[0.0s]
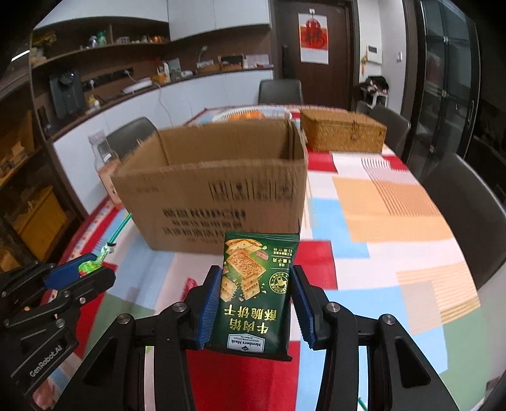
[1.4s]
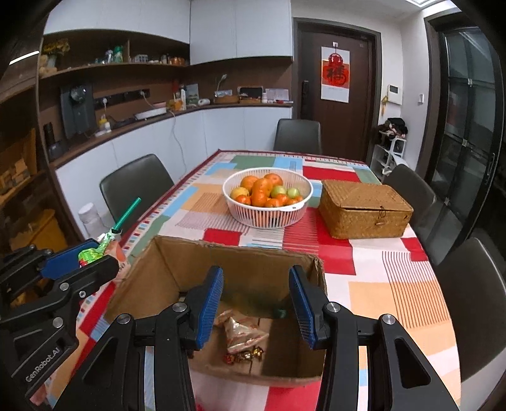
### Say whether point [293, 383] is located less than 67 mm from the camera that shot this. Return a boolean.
false

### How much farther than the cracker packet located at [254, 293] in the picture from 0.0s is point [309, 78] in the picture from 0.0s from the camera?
around 1707 mm

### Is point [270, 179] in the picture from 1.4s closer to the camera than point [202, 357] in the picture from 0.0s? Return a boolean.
false

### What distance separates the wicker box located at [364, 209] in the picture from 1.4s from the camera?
around 416 mm

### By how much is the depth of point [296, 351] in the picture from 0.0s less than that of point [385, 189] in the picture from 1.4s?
325 mm

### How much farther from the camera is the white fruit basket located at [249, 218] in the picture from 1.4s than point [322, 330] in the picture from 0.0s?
421 mm

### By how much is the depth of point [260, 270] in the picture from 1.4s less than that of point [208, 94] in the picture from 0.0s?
1420 mm

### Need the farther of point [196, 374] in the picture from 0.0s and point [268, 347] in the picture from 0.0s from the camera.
point [196, 374] in the picture from 0.0s

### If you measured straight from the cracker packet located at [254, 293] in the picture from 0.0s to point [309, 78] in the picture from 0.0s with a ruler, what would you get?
around 2487 mm

